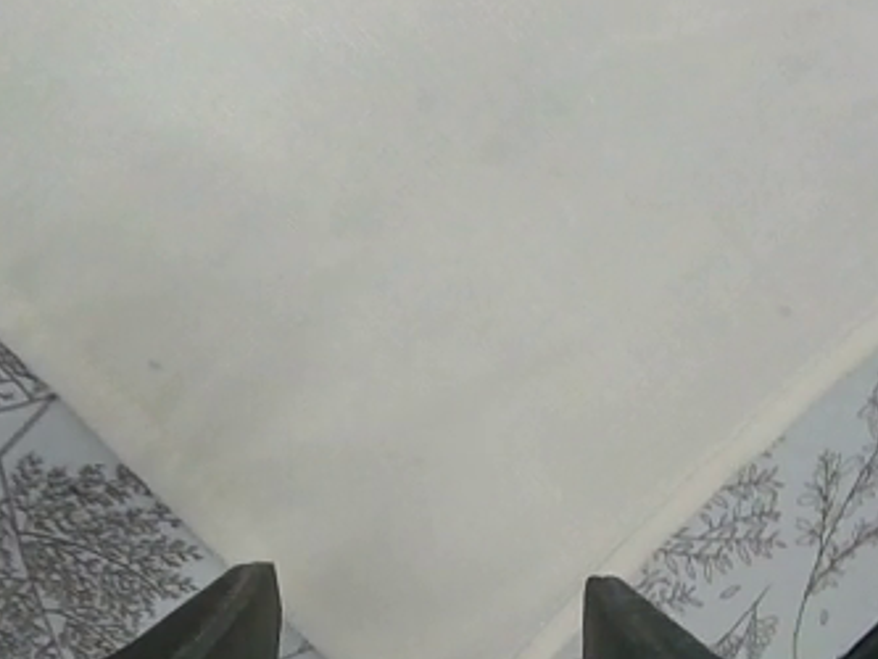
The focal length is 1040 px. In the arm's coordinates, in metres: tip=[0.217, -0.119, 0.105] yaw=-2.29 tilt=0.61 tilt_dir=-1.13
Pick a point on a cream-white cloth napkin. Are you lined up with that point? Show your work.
Cream-white cloth napkin: at (436, 188)
Going straight down, the gripper lands at: (319, 427)
Gap right in the image ≈ 0.027 m
Gap up in the image ≈ 0.053 m
Image right, in the arm's axes = (cos(yaw), sin(yaw)) = (cos(-2.29), sin(-2.29)) = (-0.659, -0.752)
Image up, in the arm's axes = (-sin(yaw), cos(yaw)) = (0.752, -0.659)
Move = gap right × image right + gap up × image up = 0.027 × (-0.659, -0.752) + 0.053 × (0.752, -0.659) = (0.022, -0.055) m
Goal = tip + move = (0.217, -0.119) + (0.022, -0.055) = (0.239, -0.174) m
Distance to move = √(0.022² + (-0.055)²) = 0.059 m
Lined up (within 0.02 m)? 0.059 ≥ 0.02, so no
